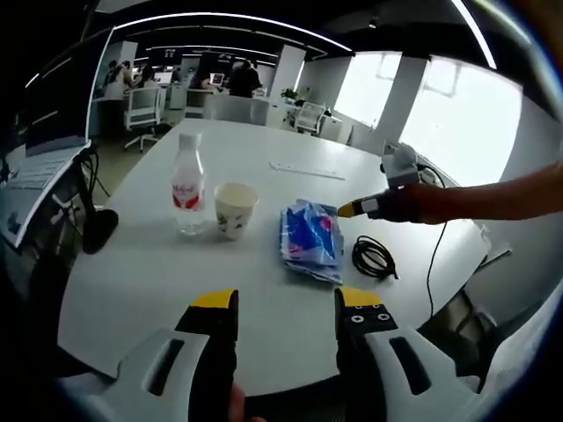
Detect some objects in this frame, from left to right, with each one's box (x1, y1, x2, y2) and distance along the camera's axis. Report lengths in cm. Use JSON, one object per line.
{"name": "computer monitor", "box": [155, 72, 172, 84], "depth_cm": 201.2}
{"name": "clear plastic bottle", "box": [172, 134, 205, 236], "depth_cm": 22.8}
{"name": "white office chair", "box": [185, 89, 215, 118], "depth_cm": 184.2}
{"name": "white office chair", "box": [203, 95, 269, 126], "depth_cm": 97.3}
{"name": "computer monitor", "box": [209, 73, 224, 86], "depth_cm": 254.0}
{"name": "paper cup", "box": [216, 183, 258, 240], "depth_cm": 31.1}
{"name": "white power strip", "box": [269, 161, 346, 180], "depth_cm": 61.1}
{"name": "blue plastic packet", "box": [281, 200, 343, 284], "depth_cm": 30.6}
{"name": "green potted plant", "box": [281, 88, 299, 104], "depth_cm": 323.5}
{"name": "white office chair", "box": [295, 102, 325, 135], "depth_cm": 315.0}
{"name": "coiled black cable", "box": [352, 236, 398, 280], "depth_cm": 36.4}

